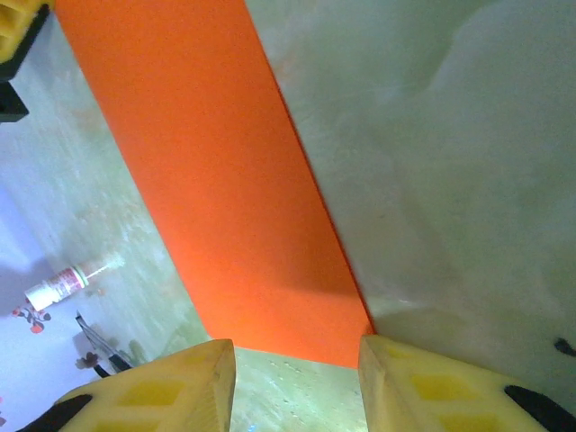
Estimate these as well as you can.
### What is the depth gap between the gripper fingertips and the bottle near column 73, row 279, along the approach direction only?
around 10.1 inches

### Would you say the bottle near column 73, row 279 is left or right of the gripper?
left

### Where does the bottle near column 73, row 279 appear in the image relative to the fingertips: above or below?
above

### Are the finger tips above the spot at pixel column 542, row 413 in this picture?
yes

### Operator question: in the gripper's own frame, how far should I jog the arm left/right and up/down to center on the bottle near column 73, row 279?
left 9.7 inches, then down 6.1 inches

